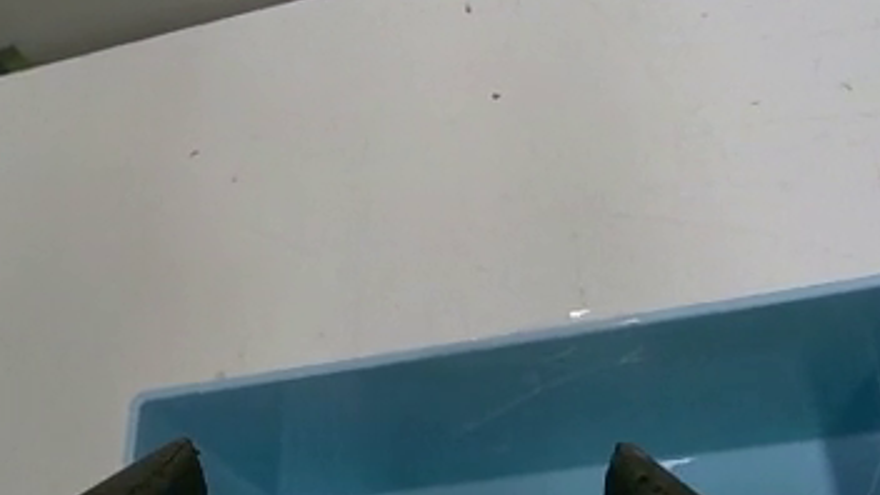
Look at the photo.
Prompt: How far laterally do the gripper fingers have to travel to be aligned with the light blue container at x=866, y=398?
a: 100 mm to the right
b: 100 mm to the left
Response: a: 100 mm to the right

